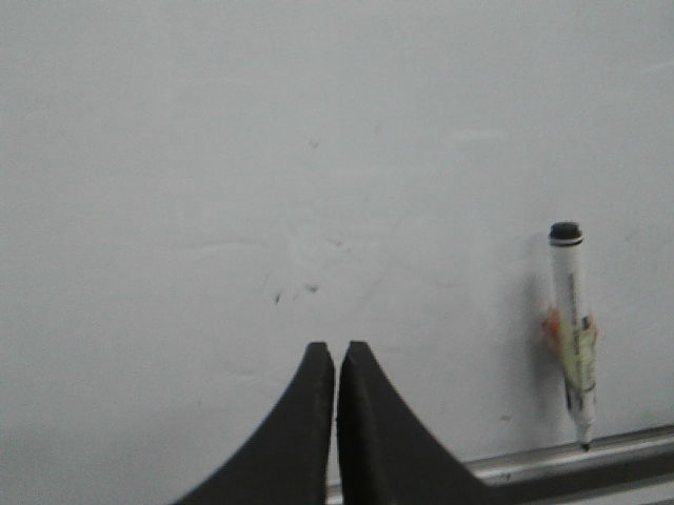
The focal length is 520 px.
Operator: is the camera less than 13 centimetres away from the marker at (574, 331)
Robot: No
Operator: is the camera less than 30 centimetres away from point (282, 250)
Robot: Yes
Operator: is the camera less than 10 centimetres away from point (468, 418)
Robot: No
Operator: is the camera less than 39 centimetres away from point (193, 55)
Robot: Yes
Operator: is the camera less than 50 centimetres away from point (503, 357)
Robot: Yes
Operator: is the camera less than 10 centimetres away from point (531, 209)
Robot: No
